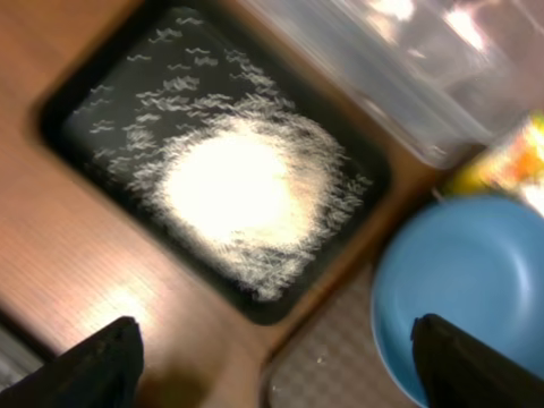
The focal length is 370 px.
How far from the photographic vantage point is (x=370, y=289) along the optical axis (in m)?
0.356

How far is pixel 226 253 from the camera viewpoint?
1.125 ft

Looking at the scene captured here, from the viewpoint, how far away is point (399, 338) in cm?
36.1

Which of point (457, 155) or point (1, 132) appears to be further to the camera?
point (457, 155)

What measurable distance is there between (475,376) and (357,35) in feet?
0.850

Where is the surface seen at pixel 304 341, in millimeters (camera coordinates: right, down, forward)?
(31, 132, 351)

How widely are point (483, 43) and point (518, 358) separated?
317 mm

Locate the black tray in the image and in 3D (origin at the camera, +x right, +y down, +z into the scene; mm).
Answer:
(95, 108), at (-157, -85, 327)

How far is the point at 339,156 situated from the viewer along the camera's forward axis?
354 millimetres

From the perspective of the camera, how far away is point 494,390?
62 mm

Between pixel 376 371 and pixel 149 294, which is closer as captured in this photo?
pixel 149 294

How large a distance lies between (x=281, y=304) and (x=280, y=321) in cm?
1.6

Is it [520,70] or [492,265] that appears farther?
[492,265]

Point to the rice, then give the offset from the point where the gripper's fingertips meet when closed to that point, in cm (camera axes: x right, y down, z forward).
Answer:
(238,194), offset (-3.1, -4.3, 24.8)

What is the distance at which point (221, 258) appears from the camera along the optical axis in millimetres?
343

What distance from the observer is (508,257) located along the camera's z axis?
37.2 cm

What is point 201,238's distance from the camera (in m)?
0.340

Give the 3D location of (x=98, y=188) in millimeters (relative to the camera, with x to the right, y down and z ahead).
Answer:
(-155, -14, 329)

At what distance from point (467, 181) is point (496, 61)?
121 millimetres
